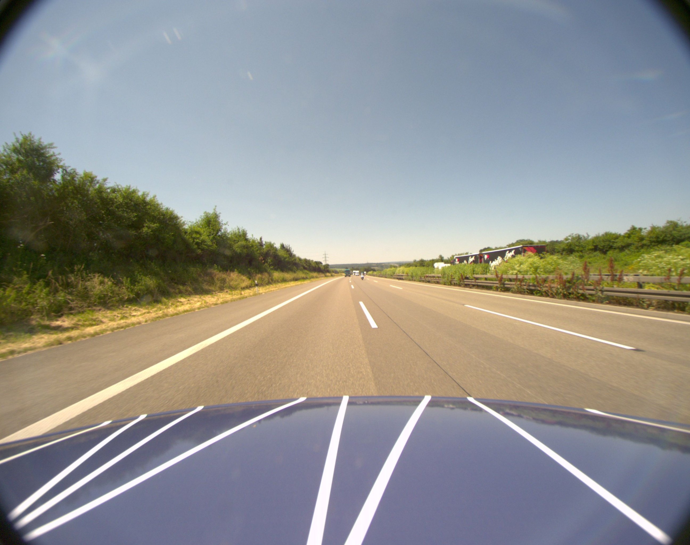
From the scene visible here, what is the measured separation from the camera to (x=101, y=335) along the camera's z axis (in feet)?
23.0

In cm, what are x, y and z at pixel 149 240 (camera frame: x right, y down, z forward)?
(-1316, -228, 1619)

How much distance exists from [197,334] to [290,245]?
56.6m

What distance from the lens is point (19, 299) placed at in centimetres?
792

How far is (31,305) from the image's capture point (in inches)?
316

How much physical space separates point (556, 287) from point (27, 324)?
66.1 ft

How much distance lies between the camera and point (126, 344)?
20.3 ft

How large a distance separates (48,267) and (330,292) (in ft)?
50.4

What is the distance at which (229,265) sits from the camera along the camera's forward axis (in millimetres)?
26812

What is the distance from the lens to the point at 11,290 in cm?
791

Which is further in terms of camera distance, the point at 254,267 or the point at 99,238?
the point at 254,267

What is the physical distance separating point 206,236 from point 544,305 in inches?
1097

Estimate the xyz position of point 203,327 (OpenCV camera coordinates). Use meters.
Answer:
(-4.65, 1.72, 7.89)

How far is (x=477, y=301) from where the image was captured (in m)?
12.7

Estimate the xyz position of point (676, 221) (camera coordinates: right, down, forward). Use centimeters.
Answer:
(3702, -607, 2714)

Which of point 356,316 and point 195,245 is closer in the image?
point 356,316

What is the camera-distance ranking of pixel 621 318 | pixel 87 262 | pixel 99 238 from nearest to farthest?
pixel 621 318, pixel 87 262, pixel 99 238

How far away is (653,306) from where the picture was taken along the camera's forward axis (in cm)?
892

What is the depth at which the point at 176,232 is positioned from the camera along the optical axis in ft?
65.7

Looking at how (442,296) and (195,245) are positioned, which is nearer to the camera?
(442,296)

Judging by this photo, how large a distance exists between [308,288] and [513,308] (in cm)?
1944

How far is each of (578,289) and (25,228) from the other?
24.4 m

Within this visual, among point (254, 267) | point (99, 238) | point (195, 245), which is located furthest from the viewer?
point (254, 267)
